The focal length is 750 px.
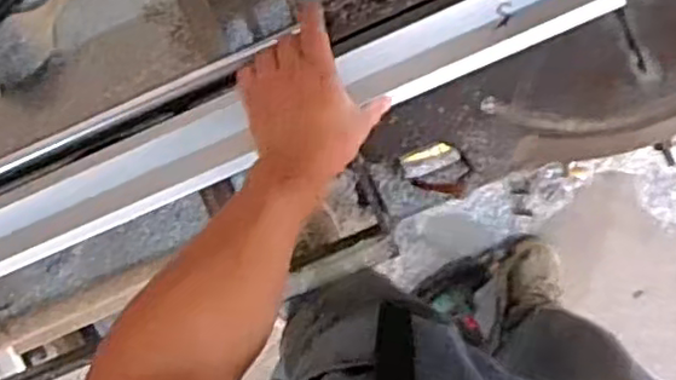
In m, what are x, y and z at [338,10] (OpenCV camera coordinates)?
(-0.003, -0.179, 0.742)

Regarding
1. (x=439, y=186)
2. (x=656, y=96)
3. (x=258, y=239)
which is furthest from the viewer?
(x=439, y=186)

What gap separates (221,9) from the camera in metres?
1.351

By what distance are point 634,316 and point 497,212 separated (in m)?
0.329

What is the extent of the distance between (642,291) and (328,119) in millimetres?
1072

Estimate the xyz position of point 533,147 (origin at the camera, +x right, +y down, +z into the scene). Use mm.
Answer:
(190, -45, 783)

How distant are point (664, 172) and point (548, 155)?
77.4 centimetres

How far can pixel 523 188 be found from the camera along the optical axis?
1443mm

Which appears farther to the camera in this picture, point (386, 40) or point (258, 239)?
point (386, 40)

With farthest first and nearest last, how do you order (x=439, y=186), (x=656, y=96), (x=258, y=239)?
1. (x=439, y=186)
2. (x=656, y=96)
3. (x=258, y=239)

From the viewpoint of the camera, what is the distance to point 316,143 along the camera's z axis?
623 mm

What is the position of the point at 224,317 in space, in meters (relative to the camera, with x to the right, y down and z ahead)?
(-0.073, 0.079, 0.468)

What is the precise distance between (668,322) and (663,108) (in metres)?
0.870

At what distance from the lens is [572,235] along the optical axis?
1475mm

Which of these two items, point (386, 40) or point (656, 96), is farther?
point (656, 96)

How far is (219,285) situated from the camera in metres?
0.481

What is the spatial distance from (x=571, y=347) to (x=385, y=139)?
0.378 metres

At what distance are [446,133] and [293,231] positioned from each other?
0.876 feet

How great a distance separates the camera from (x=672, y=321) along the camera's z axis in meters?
1.528

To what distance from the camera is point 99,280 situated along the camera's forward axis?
0.871 m

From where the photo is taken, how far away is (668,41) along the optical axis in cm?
80.2

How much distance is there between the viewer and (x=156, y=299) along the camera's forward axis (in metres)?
0.461
